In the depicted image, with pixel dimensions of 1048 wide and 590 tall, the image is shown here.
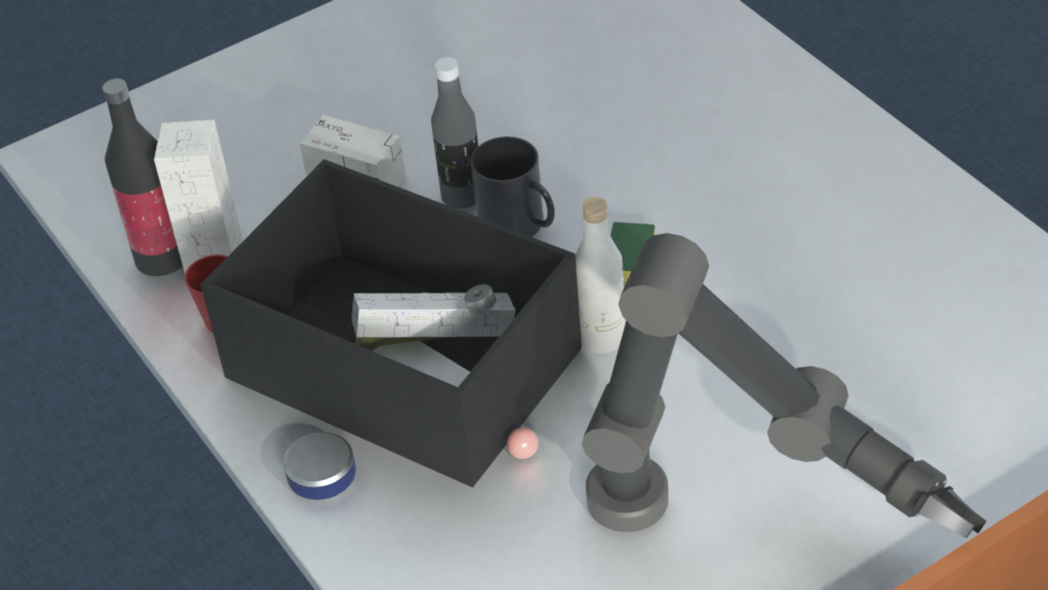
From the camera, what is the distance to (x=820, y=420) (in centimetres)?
218.3

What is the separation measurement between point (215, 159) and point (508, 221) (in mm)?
397

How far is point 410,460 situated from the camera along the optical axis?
2401 millimetres

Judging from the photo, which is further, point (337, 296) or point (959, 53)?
point (959, 53)

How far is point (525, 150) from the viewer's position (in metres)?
2.644

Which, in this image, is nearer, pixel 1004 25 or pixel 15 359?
pixel 15 359

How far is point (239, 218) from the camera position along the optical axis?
8.960 ft

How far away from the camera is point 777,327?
2.515 metres

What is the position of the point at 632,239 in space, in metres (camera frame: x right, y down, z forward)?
(0.145, -0.074, 2.607)

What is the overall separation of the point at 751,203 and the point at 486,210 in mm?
366

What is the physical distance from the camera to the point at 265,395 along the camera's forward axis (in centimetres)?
249.3

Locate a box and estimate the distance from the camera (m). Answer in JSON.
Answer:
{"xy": [197, 189], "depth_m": 2.541}

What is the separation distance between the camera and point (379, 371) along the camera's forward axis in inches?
90.79

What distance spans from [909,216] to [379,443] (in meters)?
0.789

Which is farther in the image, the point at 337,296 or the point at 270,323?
the point at 337,296

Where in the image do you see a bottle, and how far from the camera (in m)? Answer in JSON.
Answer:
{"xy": [454, 137], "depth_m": 2.621}

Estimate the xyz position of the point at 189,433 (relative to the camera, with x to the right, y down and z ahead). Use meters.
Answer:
(-0.597, 0.246, 3.492)

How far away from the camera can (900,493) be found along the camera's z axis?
84.22 inches

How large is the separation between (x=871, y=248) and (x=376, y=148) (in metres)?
0.686
